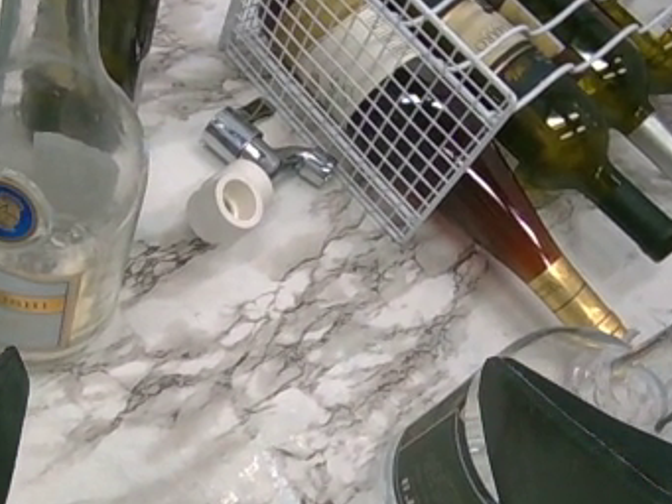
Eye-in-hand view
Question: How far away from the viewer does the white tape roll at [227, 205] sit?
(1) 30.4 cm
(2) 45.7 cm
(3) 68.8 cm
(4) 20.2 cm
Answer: 2

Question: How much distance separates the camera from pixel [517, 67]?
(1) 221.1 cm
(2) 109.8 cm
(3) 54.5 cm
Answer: 3

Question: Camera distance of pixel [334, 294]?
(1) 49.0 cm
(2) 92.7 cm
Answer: 1

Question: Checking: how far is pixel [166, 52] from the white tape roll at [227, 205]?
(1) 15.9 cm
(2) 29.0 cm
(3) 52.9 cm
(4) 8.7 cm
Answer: 1

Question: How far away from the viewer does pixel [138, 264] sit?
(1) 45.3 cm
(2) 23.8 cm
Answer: 1

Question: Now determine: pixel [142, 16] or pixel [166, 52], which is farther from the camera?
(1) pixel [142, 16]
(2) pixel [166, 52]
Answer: 2

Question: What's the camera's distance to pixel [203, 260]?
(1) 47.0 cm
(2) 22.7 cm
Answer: 1

